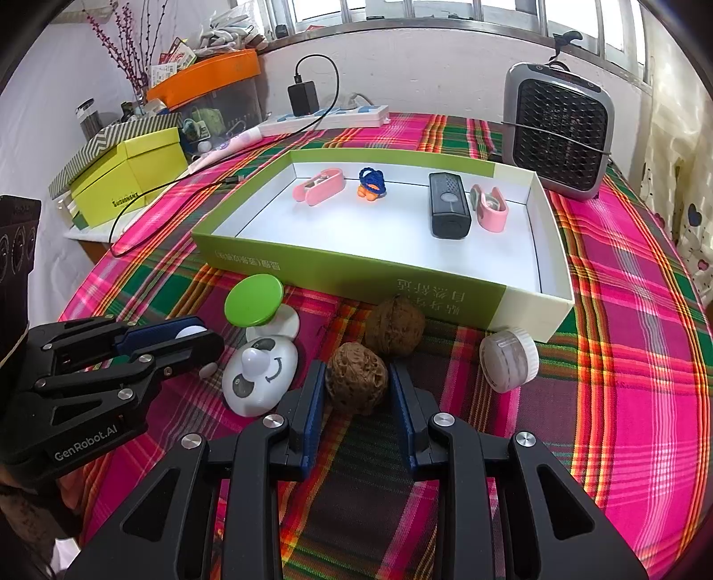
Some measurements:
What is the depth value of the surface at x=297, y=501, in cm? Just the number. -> 9.3
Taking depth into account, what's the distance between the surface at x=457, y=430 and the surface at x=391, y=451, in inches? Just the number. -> 1.8
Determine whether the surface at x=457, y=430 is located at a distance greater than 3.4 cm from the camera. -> yes
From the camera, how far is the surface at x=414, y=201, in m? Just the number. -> 0.216
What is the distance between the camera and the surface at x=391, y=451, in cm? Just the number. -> 10.4
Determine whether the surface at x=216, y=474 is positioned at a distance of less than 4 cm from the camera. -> no
